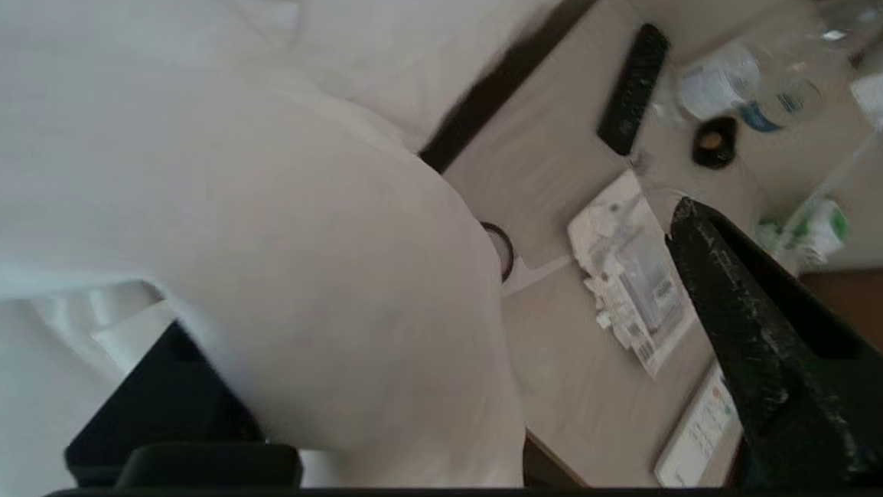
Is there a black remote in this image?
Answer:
yep
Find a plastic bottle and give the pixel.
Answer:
[744, 79]
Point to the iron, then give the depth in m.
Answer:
I don't see any iron in this image.
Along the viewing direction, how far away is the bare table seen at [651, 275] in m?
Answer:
This photo doesn't show any bare table.
